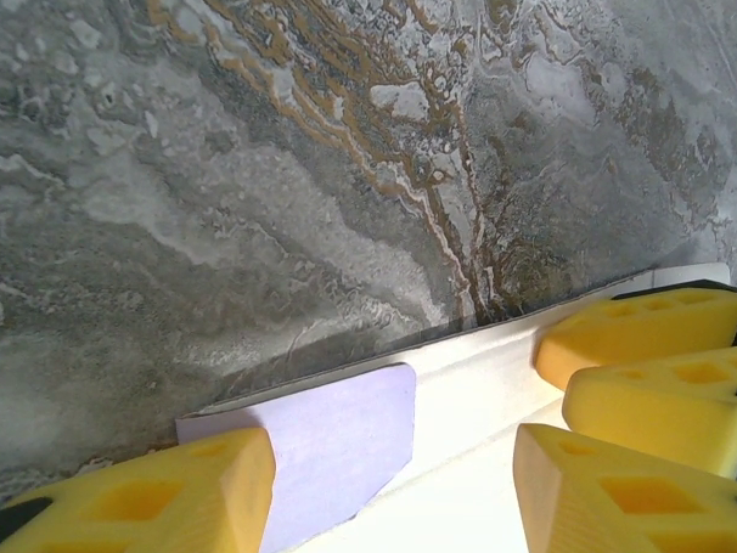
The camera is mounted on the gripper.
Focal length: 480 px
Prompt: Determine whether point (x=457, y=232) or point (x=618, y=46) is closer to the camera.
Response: Point (x=457, y=232).

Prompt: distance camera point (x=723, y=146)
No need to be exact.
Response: Approx. 225 mm.

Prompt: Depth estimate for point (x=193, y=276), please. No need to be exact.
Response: Approx. 85 mm.

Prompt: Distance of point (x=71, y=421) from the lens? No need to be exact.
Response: Approx. 77 mm.

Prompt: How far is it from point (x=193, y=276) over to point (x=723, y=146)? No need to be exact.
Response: Approx. 255 mm.

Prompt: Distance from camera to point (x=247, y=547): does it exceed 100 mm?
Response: No.

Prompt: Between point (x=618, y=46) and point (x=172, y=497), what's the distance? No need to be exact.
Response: Approx. 176 mm.

